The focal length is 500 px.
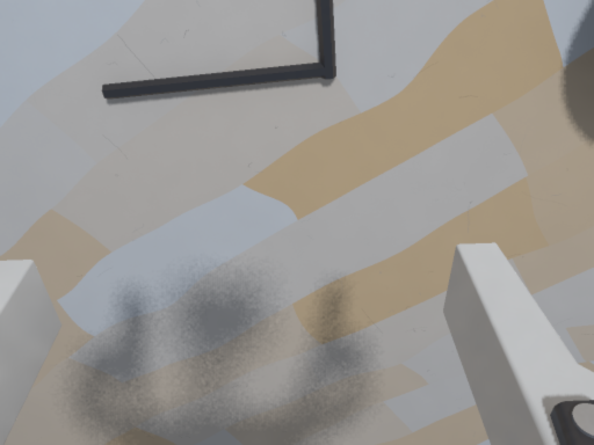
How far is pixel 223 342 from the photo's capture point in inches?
10.33

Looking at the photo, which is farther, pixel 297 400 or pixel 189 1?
pixel 297 400

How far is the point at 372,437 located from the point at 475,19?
25.8 centimetres

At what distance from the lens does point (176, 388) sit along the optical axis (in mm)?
284

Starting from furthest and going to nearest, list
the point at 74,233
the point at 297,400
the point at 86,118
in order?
the point at 297,400
the point at 74,233
the point at 86,118

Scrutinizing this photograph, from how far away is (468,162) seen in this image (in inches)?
7.98

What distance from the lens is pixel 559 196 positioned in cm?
21.4

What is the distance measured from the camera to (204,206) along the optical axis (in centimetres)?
21.1

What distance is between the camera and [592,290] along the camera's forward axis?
0.249 m

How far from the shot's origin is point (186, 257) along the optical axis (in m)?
0.227

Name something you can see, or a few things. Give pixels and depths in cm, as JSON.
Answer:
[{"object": "hex key", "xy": [243, 75], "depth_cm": 17.3}]

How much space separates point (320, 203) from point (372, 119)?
1.67 inches

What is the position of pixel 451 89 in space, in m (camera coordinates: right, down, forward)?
(0.057, -0.049, 0.184)

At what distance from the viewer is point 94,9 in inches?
6.44

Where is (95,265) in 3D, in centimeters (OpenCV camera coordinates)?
(-9.2, 2.0, 22.8)

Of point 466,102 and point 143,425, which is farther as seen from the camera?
point 143,425

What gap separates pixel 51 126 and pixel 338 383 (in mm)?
199

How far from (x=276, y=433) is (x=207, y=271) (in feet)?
0.464
